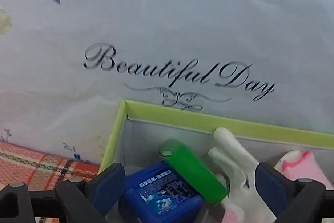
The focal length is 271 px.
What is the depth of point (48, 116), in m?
0.260
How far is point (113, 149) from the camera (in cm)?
20.2
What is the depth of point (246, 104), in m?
0.251
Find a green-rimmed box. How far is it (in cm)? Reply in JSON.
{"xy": [265, 128], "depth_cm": 25.6}
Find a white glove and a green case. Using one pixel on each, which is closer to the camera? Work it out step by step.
White glove: pixel (240, 164), depth ~ 24.9 cm
Green case: pixel (197, 173), depth ~ 21.9 cm
Depths: 21.9 < 24.9
Closer: green case
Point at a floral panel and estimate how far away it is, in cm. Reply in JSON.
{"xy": [175, 18], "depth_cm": 20.5}
